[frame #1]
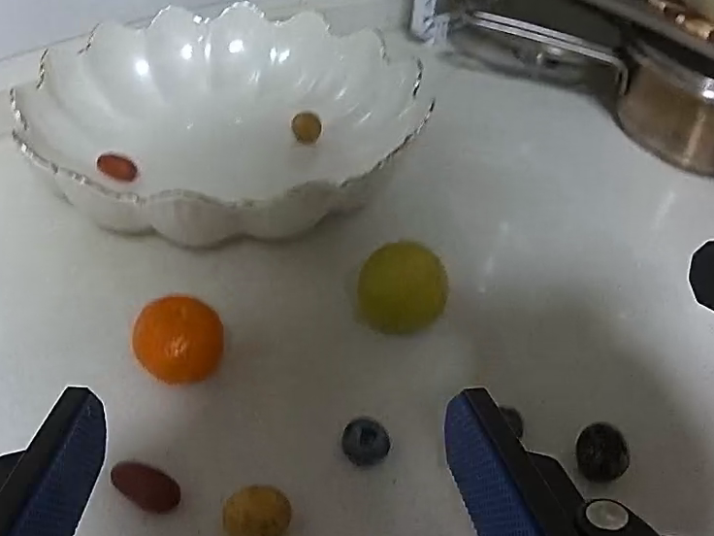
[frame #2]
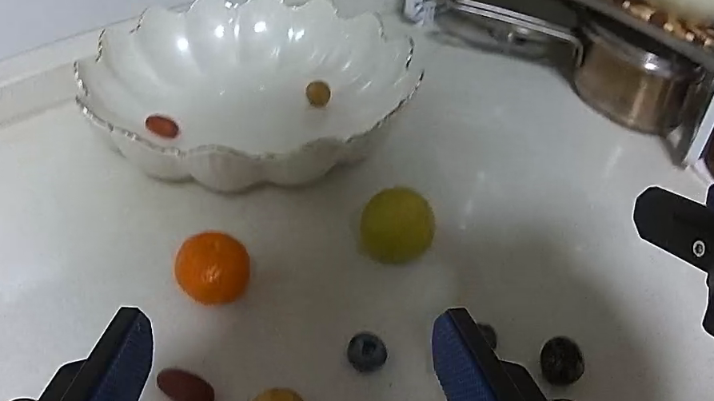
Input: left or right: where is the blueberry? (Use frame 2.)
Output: right
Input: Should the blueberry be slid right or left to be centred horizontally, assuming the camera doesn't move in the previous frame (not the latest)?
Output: left
